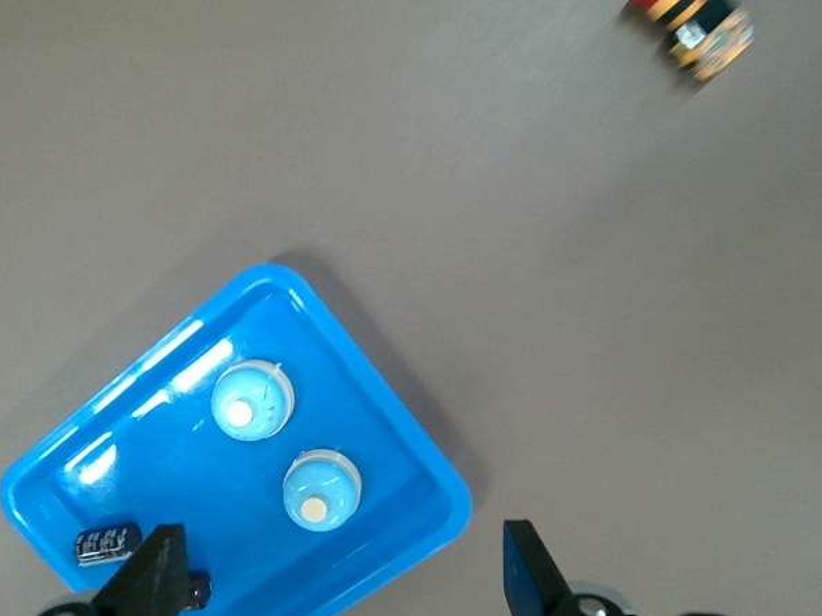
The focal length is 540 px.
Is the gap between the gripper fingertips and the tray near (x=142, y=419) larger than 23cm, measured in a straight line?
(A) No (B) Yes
(B)

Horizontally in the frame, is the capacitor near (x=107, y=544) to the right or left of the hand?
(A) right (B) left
(B)

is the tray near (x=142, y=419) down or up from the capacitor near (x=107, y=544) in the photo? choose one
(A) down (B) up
(B)

